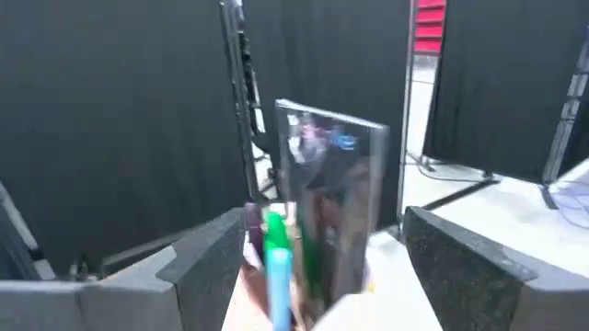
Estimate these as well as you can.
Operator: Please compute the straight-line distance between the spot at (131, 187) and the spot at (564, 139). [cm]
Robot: About 248 cm, straight-line.
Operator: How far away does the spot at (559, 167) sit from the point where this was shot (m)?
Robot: Roughly 2.04 m.
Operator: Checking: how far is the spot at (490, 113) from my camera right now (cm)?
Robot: 211 cm or so.
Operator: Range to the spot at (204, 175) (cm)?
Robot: I'd estimate 124 cm.
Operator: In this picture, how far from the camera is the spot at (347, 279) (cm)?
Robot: 15 cm.
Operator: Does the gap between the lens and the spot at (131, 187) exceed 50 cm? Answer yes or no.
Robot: yes
